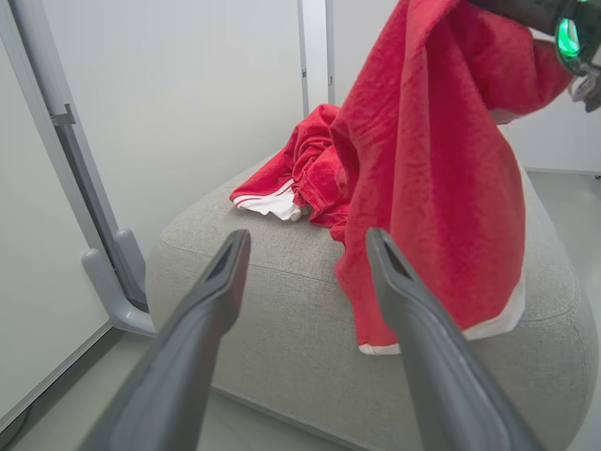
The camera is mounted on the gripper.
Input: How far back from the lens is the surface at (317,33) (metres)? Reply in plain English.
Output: Along the camera's viewing axis, the surface at (317,33) is 1.297 metres out.
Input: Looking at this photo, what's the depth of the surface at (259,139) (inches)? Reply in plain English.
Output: From the lens, the surface at (259,139) is about 44.2 inches away.
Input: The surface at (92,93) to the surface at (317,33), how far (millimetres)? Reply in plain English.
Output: The surface at (92,93) and the surface at (317,33) sit about 1049 millimetres from each other.
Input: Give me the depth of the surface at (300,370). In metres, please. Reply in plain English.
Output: The surface at (300,370) sits 0.351 metres from the camera.
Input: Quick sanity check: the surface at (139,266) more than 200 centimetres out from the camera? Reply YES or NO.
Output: NO
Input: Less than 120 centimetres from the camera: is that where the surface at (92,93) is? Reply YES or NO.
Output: YES
